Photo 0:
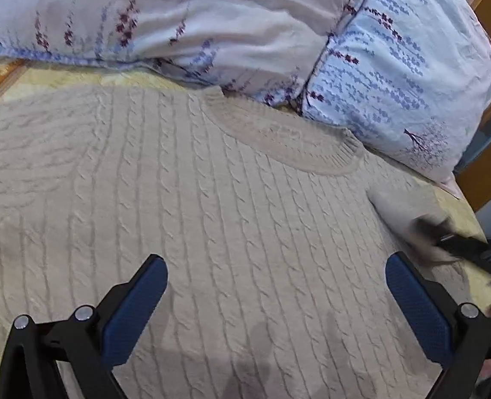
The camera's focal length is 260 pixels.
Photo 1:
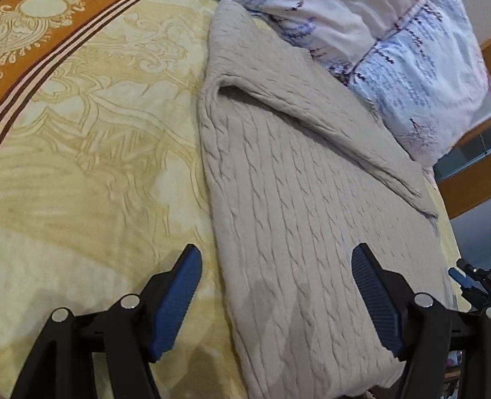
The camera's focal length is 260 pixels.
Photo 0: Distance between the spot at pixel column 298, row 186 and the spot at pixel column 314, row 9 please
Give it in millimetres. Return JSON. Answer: {"estimate_mm": 214}
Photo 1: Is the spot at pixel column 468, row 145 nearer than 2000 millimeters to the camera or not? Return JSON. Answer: {"estimate": true}
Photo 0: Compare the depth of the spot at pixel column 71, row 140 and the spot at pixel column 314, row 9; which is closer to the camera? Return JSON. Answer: {"estimate": "spot at pixel column 71, row 140"}
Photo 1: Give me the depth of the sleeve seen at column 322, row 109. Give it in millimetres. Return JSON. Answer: {"estimate_mm": 255}
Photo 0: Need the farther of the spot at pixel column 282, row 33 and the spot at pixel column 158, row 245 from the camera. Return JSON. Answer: {"estimate": "spot at pixel column 282, row 33"}
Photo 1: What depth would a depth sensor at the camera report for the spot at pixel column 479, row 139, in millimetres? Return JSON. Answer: {"estimate_mm": 1178}
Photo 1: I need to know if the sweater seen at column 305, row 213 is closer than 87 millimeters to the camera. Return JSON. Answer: {"estimate": false}
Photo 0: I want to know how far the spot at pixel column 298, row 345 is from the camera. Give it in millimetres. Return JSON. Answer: {"estimate_mm": 147}
